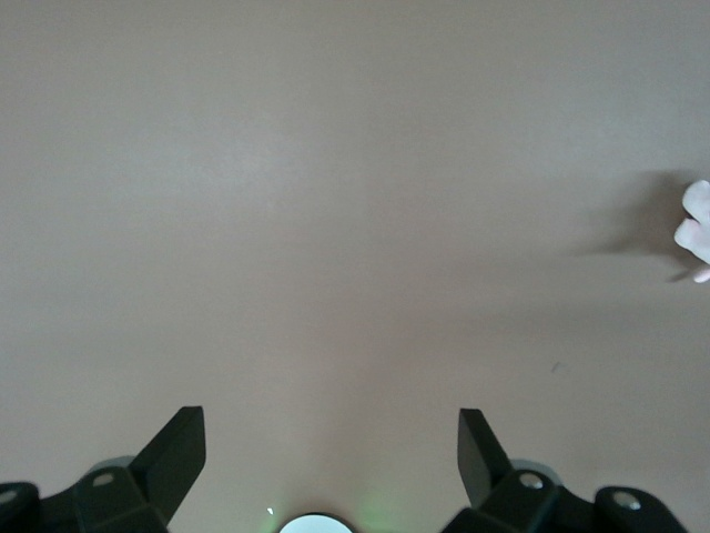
What depth would a depth sensor at the camera report for the point at column 264, row 314? No need to be exact.
Answer:
roughly 67 cm
Please report the distance between the lens and the point at column 621, row 332. No need to be exact.
Answer:
roughly 64 cm
Depth of the point at column 640, row 281 from the viewer? No need to be exact.
Answer:
roughly 63 cm
distance camera the point at column 128, row 184
No need to be exact.
Answer:
roughly 64 cm
Which is nearer to us in this shot, the point at column 483, row 442 or the point at column 191, row 353?
Answer:
the point at column 483, row 442
How far off is the point at column 134, row 127 from whoever took this picture? No need to be exact.
Answer:
roughly 63 cm
